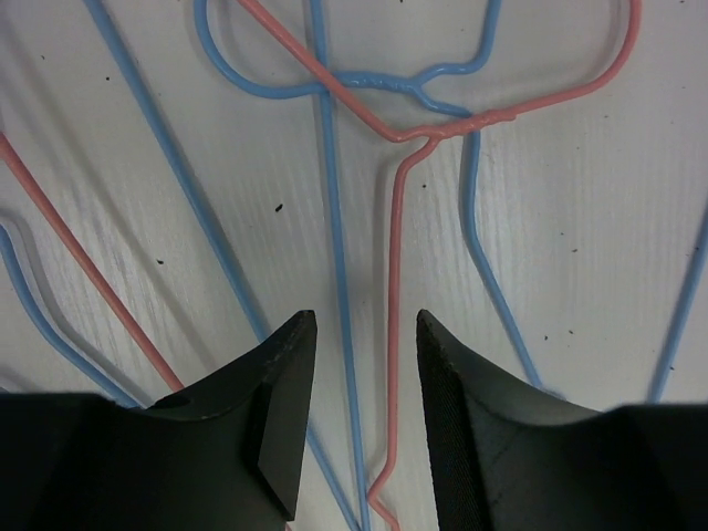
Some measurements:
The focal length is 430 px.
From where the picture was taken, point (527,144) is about 17.0 centimeters away.
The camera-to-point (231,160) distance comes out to 15.6 centimeters.
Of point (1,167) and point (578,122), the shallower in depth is point (1,167).
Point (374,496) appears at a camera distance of 19.6 centimeters.
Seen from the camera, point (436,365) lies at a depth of 10.2 centimeters.
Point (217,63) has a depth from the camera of 14.7 centimeters.
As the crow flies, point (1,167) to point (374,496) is 19.6 centimeters.
